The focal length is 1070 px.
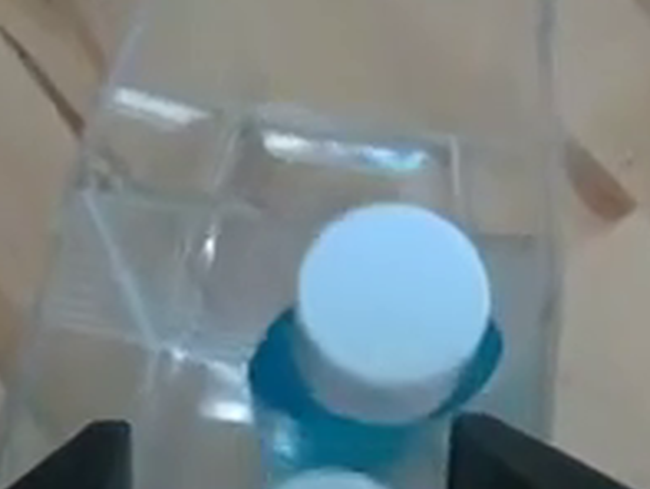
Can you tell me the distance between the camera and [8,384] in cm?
21.9

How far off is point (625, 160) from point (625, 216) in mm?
13

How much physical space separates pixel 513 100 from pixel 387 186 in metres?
0.035

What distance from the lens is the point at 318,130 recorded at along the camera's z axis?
0.242 m

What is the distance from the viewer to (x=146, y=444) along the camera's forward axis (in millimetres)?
216

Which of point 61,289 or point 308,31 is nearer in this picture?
point 61,289

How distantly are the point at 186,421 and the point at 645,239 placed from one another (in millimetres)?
103

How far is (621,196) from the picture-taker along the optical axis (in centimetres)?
23.8

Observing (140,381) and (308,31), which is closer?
(140,381)

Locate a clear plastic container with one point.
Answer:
[160, 275]

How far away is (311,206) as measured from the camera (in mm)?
235

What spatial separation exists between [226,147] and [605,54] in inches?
3.44

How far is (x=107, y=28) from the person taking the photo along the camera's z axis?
0.251 metres

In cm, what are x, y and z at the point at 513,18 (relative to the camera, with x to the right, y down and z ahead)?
(4.2, -5.1, 25.3)

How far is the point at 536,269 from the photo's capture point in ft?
0.759

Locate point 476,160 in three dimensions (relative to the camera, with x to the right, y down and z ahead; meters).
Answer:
(0.032, -0.018, 0.240)

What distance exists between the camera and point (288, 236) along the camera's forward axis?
233 millimetres
